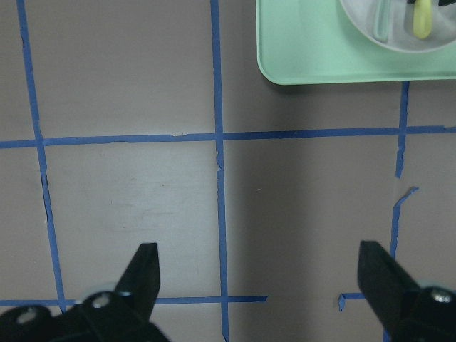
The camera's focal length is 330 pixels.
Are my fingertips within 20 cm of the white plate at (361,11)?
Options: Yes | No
No
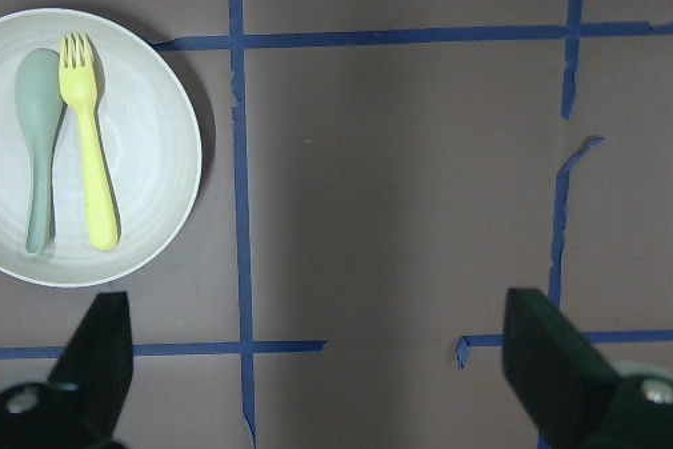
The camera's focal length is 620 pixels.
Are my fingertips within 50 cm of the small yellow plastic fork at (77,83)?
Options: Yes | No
Yes
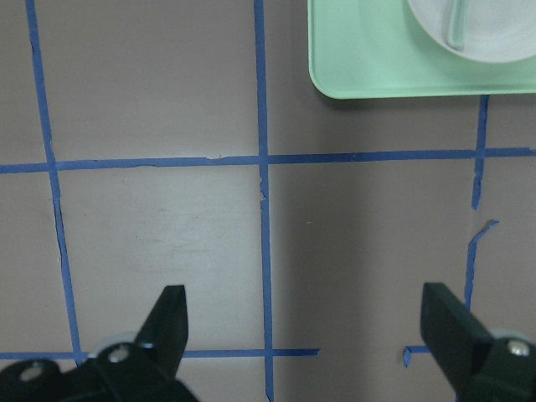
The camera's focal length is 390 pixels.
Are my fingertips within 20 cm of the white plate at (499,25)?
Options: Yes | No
No
